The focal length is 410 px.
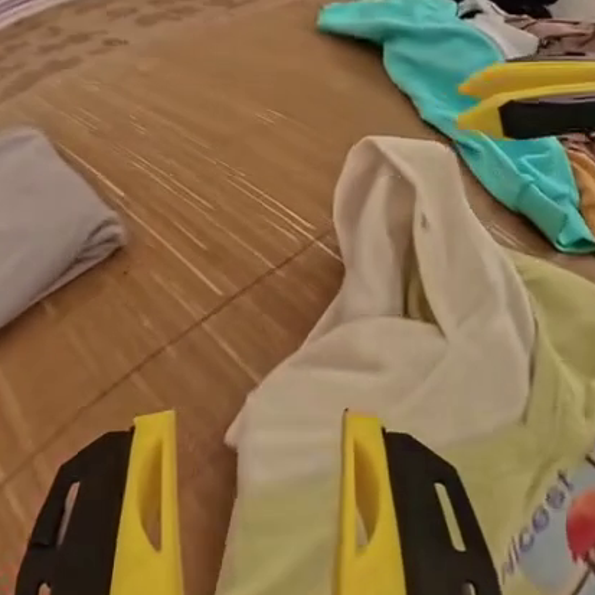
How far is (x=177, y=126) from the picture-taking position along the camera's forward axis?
0.55 m

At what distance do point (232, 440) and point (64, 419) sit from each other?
14.5 cm

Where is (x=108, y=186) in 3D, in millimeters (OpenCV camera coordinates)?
(-219, -143, 460)

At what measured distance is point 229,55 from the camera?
0.74 meters

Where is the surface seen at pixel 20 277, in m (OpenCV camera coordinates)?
(-0.249, -0.033, 0.326)

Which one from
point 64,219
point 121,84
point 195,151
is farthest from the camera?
point 121,84

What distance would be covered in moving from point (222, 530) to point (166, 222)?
0.31 metres

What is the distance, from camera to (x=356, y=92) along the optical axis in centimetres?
64.4

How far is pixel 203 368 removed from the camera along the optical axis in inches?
12.18

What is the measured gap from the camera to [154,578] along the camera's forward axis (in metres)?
0.06

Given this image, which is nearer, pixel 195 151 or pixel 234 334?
pixel 234 334

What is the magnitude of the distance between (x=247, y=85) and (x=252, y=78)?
3.4cm

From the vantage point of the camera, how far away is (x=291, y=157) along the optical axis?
50.0 centimetres

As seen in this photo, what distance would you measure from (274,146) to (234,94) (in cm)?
17.9

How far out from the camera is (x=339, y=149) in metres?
0.52

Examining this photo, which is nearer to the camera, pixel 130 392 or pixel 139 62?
pixel 130 392

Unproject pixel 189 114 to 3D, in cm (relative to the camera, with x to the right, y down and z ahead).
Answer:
(-15.0, -27.6, 57.4)

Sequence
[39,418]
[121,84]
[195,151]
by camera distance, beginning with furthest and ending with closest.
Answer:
[121,84] → [195,151] → [39,418]

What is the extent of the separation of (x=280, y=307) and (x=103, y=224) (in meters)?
0.19

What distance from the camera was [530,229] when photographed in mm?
451

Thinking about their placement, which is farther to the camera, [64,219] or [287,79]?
[287,79]

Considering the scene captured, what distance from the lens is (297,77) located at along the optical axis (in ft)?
2.21

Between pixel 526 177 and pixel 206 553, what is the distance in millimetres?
504
